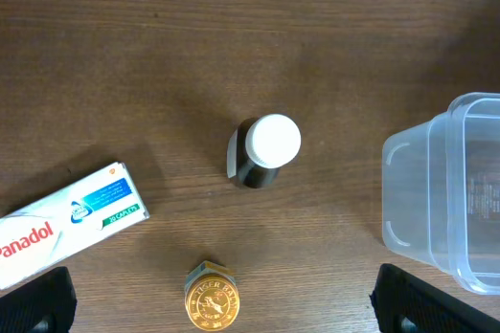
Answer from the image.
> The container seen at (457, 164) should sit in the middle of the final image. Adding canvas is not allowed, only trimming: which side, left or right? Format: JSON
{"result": "left"}
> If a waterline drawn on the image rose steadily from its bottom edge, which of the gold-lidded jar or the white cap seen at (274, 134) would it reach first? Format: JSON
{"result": "the gold-lidded jar"}
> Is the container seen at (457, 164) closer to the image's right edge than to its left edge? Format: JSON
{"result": "yes"}
